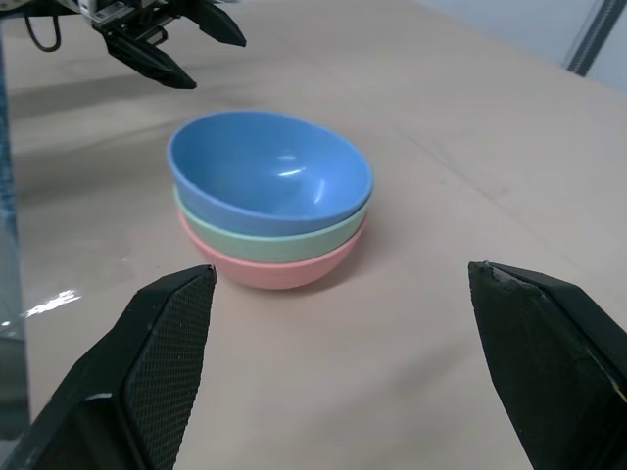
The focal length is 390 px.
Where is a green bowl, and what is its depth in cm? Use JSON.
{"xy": [304, 247], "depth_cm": 22.9}
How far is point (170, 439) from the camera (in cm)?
7.0
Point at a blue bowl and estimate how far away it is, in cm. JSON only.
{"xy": [260, 173], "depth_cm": 31.4}
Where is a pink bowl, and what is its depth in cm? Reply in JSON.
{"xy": [253, 274], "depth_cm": 24.1}
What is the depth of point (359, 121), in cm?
45.8
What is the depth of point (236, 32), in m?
0.361
